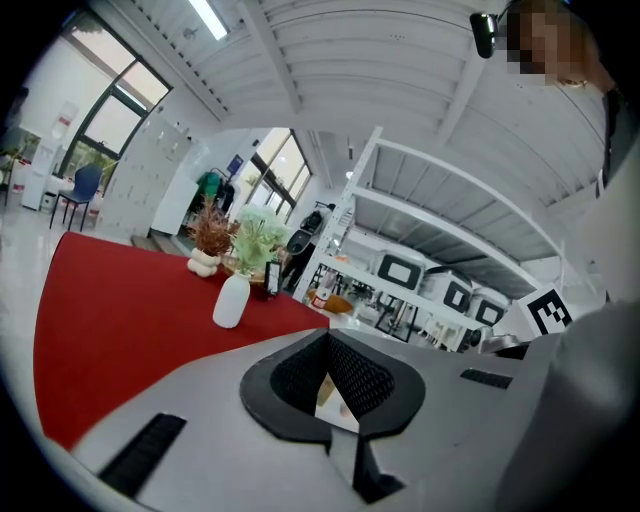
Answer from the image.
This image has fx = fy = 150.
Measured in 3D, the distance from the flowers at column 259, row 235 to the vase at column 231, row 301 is 0.5 feet.
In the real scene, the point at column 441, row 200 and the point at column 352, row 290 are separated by 13.1 feet, point to point.
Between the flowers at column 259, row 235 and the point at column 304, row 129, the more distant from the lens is the point at column 304, row 129.
